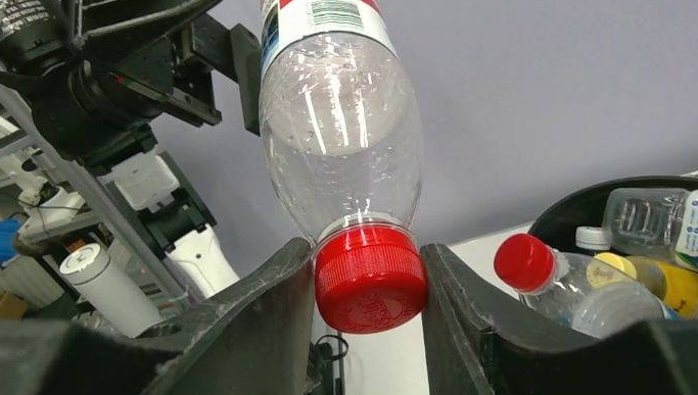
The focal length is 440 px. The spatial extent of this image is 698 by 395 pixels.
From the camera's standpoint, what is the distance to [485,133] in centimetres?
70.8

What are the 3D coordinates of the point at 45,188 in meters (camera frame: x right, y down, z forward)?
(-0.903, -0.028, 1.361)

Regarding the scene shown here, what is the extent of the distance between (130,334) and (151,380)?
2.966 feet

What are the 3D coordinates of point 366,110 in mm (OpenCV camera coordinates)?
(6, -29, 146)

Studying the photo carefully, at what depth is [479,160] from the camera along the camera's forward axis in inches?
29.10

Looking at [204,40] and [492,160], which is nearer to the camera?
[204,40]

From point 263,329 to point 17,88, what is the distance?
35.1cm

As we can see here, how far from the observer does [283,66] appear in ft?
0.529

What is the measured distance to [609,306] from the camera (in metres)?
0.284

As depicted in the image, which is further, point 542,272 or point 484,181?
point 484,181

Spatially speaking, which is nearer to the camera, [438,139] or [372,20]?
[372,20]

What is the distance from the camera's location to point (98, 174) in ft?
1.413

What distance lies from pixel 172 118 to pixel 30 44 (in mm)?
370

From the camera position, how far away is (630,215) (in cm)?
37.8

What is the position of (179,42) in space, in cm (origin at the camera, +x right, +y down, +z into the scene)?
(-11.8, -10.8, 31.3)

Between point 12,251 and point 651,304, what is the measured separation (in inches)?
118.44

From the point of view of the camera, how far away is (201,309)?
88 millimetres

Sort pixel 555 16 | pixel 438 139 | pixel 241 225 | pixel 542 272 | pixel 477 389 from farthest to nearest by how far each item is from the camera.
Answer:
pixel 241 225, pixel 438 139, pixel 555 16, pixel 542 272, pixel 477 389

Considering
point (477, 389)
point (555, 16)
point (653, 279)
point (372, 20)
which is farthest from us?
point (555, 16)

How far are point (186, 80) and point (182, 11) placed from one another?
0.337 feet

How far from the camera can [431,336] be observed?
0.110m

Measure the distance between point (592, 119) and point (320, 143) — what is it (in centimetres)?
70.5

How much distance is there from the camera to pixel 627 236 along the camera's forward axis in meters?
0.375
